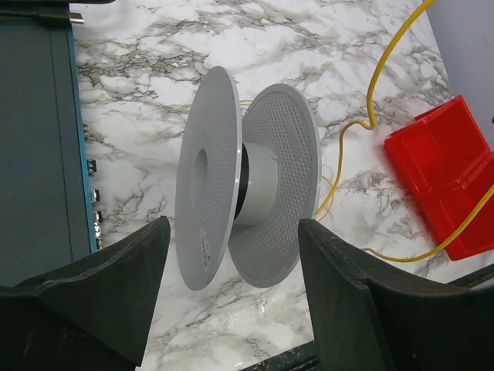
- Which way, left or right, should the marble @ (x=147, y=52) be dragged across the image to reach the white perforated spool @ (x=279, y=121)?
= right
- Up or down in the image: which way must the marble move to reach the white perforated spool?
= down
